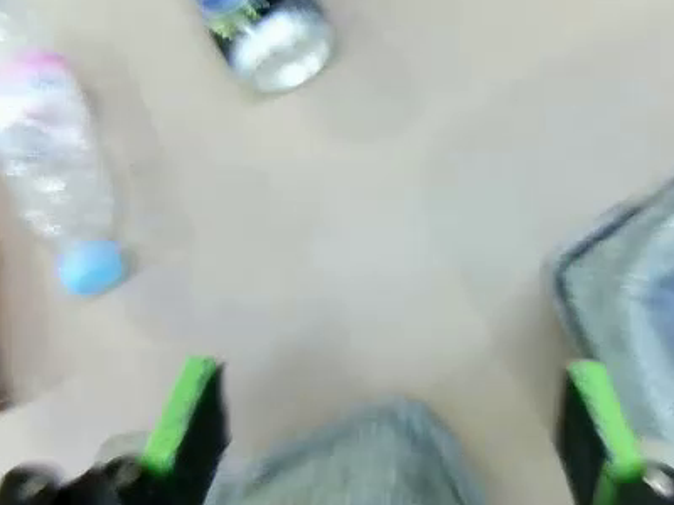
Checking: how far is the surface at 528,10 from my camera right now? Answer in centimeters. 28.5 cm
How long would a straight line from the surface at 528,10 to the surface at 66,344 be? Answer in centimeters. 30.9 cm
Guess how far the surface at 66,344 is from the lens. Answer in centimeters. 32.2 cm
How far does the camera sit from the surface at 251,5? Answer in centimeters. 26.4 cm
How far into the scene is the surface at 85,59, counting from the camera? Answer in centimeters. 32.7 cm
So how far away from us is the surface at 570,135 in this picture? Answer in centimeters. 28.0 cm
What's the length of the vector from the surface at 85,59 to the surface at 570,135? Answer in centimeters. 27.2 cm
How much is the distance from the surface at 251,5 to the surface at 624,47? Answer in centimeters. 18.7 cm
